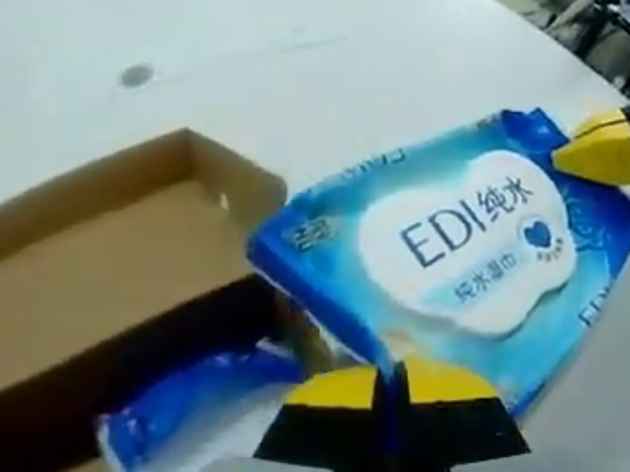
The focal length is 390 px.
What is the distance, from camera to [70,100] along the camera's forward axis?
354 mm

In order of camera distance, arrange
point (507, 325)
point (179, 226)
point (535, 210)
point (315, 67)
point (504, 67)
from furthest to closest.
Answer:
point (504, 67), point (315, 67), point (179, 226), point (535, 210), point (507, 325)

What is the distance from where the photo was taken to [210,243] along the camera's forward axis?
8.08 inches

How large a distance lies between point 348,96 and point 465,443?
1.222ft

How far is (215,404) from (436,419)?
0.131 meters

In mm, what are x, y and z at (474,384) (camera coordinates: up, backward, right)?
(-40, -91, 40)

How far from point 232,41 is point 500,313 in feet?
1.434

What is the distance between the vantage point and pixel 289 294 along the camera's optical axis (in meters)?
0.130

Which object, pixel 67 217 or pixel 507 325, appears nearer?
pixel 507 325

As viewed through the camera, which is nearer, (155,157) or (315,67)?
(155,157)

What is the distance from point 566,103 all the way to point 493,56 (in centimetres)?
13.2

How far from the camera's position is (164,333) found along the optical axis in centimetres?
17.0

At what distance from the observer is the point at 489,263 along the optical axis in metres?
0.140

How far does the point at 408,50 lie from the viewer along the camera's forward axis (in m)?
0.458

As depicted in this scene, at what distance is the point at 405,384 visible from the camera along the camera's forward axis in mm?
100

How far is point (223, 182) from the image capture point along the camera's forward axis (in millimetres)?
233

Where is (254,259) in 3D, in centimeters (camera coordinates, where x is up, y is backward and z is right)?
(-0.8, -13.5, -2.1)

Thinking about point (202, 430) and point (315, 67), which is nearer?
point (202, 430)

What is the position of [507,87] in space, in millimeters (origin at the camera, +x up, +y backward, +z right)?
(195, -438, 250)

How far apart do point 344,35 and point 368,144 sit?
0.206 metres

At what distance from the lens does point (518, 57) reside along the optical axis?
494mm

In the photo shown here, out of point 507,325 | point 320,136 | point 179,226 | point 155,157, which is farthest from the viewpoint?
point 320,136

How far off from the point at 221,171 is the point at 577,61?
65.8cm
